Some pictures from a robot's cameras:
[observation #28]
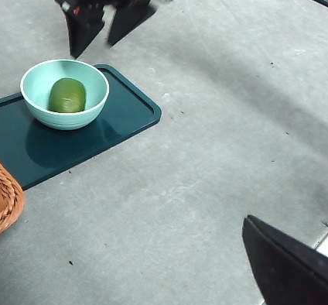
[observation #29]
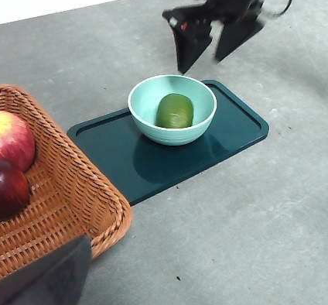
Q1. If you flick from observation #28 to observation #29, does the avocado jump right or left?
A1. right

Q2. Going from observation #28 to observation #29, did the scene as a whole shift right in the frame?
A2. yes

